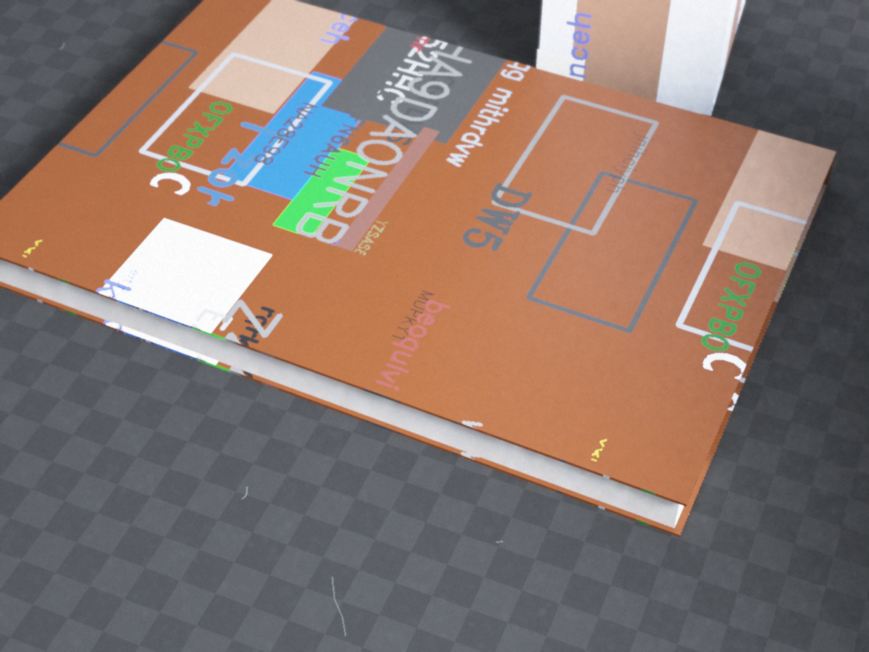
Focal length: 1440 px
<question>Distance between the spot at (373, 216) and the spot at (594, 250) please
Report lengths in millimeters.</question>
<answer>About 67 mm.</answer>
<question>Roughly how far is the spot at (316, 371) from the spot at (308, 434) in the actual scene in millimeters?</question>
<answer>About 18 mm.</answer>
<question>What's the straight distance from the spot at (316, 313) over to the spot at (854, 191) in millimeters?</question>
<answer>About 183 mm.</answer>
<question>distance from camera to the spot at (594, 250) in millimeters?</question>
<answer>About 425 mm.</answer>
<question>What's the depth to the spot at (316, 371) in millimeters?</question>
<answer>About 391 mm.</answer>
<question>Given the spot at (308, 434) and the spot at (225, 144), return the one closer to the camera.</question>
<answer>The spot at (308, 434).</answer>
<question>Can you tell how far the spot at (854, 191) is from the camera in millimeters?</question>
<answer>About 466 mm.</answer>
